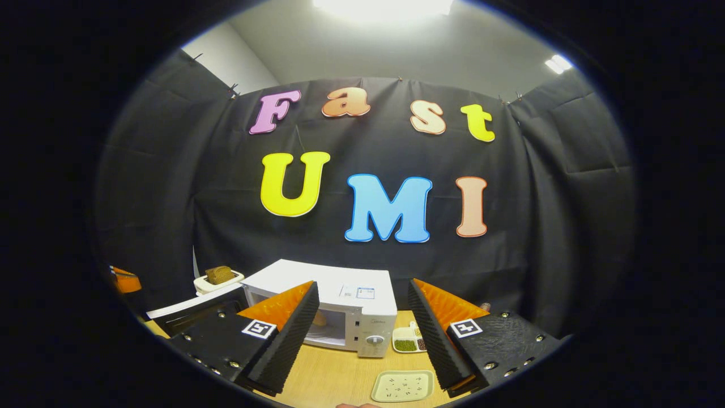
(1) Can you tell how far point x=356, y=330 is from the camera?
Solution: 34.9 cm
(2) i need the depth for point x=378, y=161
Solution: 70.4 cm
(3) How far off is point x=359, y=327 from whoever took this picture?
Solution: 33.2 cm
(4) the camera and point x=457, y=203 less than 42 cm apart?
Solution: no
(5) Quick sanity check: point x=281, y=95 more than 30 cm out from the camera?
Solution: yes
